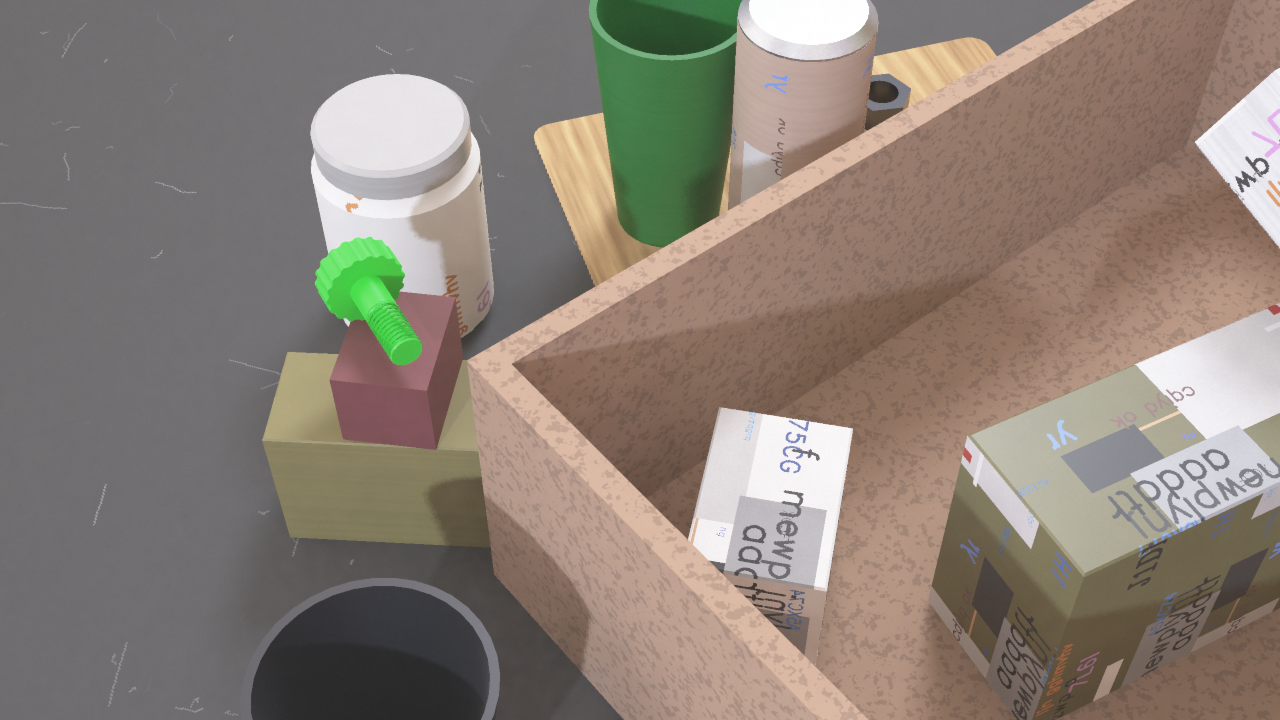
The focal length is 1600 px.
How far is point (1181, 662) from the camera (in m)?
0.565
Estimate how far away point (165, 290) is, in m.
0.694
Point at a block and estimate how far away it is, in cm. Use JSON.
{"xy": [393, 389], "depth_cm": 53.7}
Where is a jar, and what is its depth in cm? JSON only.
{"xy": [407, 185], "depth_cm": 59.8}
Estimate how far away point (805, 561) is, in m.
0.520
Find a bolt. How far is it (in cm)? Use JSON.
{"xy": [369, 294], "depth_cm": 53.7}
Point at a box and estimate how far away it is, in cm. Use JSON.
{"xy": [774, 515], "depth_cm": 53.2}
